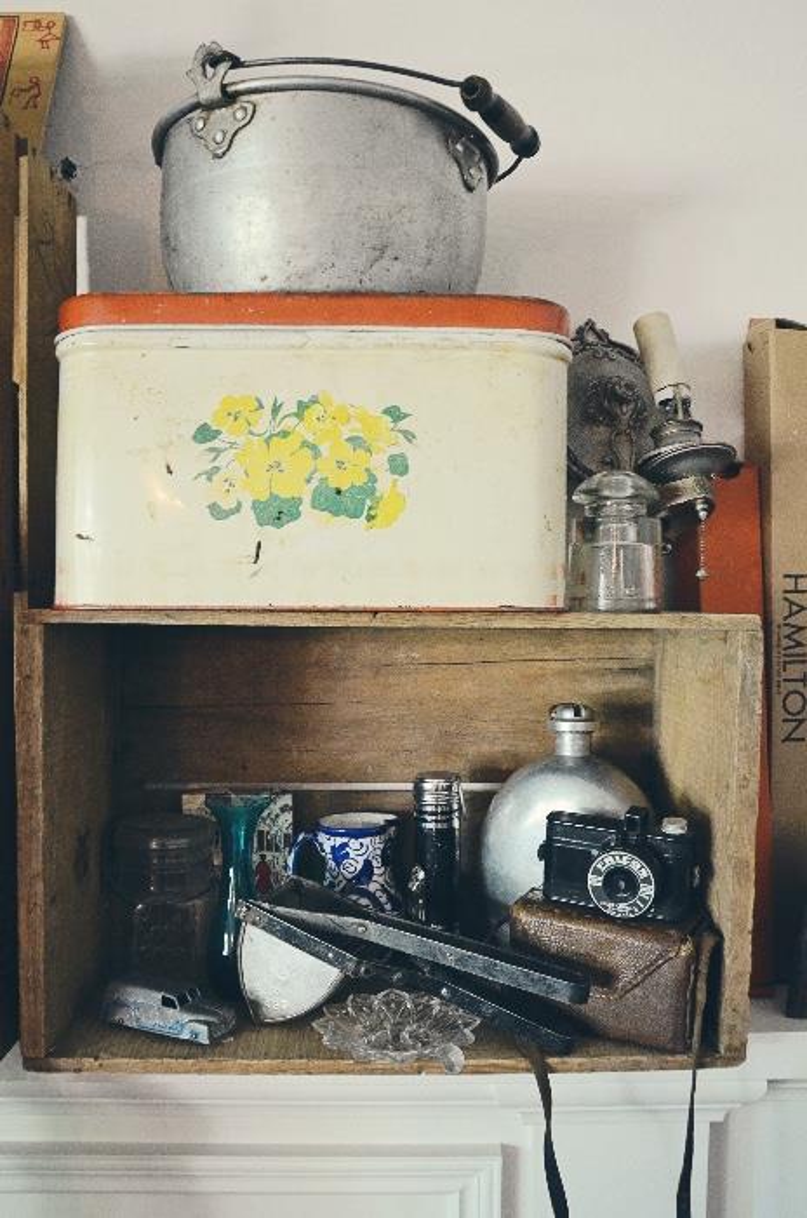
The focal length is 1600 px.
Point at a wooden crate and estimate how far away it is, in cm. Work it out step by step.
Pixel: (352, 733)
Edges: (23, 806), (759, 722)
Span in pixels = √((759 - 23)² + (806 - 722)²) = 741 px
Physical span ≈ 56.2 cm
Distance = focal length × physical span / span in pixels = 1600 × 56.2 / 741 = 121.3 cm
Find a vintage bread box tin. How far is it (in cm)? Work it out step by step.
Pixel: (310, 451)
Edges: (60, 451), (564, 451)
Span in pixels = 564 - 60 = 504 px
Physical span ≈ 32.0 cm
Distance = focal length × physical span / span in pixels = 1600 × 32.0 / 504 = 101.6 cm
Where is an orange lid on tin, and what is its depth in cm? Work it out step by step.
Pixel: (313, 310)
Edges: (60, 310), (567, 314)
Span in pixels = √((567 - 60)² + (314 - 310)²) = 507 px
Physical span ≈ 32.1 cm
Distance = focal length × physical span / span in pixels = 1600 × 32.1 / 507 = 101.3 cm
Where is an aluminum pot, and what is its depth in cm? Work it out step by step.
Pixel: (327, 183)
Edges: (164, 180), (529, 155)
Span in pixels = √((529 - 164)² + (180 - 155)²) = 366 px
Physical span ≈ 23.2 cm
Distance = focal length × physical span / span in pixels = 1600 × 23.2 / 366 = 101.4 cm
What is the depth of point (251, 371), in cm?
101.3
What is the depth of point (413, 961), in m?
1.043
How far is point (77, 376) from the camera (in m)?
1.016
